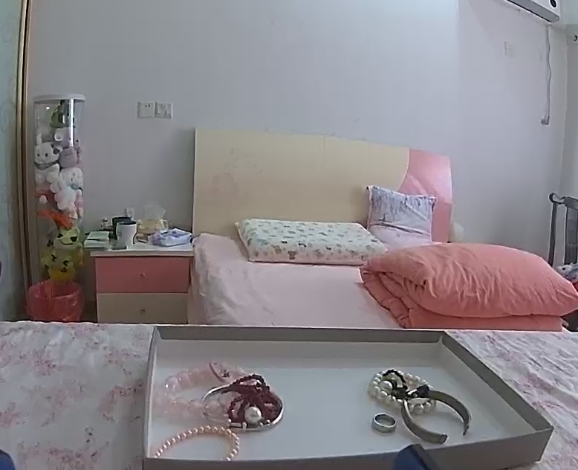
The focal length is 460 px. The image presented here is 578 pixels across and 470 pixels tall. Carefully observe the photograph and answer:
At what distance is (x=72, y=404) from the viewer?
32.7 cm

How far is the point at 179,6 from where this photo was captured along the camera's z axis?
2.134 meters

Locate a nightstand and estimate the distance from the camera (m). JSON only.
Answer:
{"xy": [143, 280], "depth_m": 1.985}

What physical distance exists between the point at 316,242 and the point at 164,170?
86.3cm

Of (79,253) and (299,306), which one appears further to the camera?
(79,253)

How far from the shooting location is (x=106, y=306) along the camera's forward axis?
1960 millimetres

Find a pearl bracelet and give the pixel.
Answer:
(394, 390)

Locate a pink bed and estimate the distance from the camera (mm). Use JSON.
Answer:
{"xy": [319, 280], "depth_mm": 1808}

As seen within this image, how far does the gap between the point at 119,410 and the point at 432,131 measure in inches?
104.01

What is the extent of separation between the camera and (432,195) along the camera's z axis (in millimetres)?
2591

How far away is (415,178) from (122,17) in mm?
1797

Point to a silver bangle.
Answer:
(281,415)

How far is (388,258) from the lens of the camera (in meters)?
1.633

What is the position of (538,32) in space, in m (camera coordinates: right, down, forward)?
(1.866, -1.551, 2.749)

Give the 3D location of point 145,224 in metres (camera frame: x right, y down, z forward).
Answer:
(-0.690, -0.060, 2.145)

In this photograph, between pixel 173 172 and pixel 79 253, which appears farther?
pixel 173 172

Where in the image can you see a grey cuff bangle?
[438,425]

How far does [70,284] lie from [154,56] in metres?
1.227

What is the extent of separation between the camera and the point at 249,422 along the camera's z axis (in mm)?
331

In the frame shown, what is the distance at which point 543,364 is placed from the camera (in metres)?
0.527

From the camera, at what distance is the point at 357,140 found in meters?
2.459

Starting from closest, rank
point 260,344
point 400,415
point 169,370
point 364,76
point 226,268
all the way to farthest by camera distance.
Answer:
point 400,415 < point 169,370 < point 260,344 < point 226,268 < point 364,76
